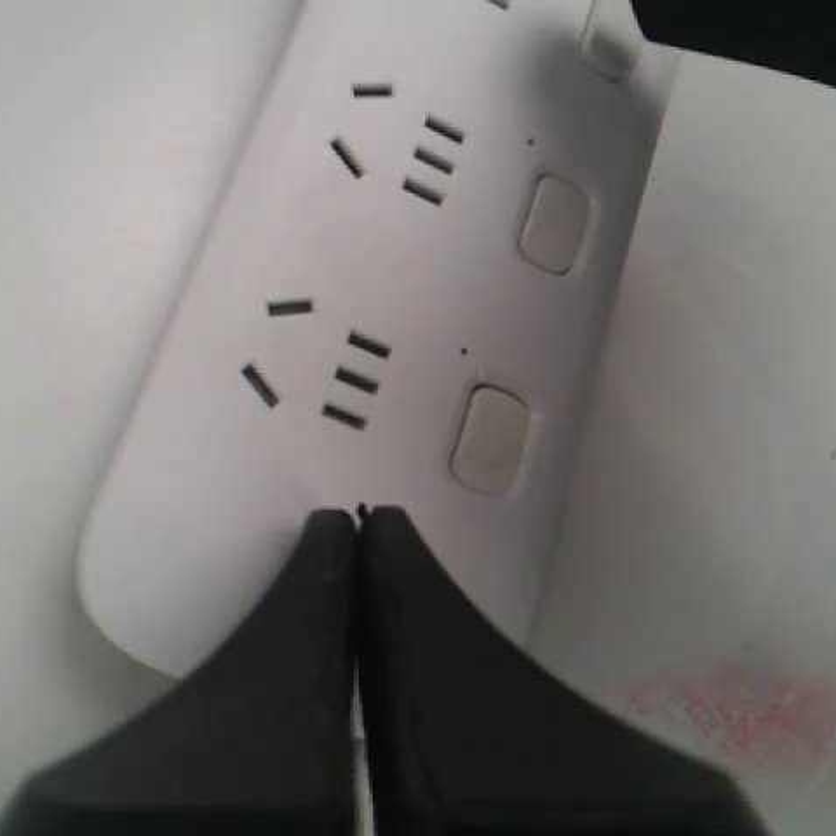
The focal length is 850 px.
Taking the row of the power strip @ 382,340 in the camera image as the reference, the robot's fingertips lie below it.
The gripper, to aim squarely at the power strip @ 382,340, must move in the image up.
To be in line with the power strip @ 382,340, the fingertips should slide 4 mm to the right.
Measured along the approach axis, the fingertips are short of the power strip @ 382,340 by 39 mm.
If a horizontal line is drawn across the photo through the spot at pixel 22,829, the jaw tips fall above it.
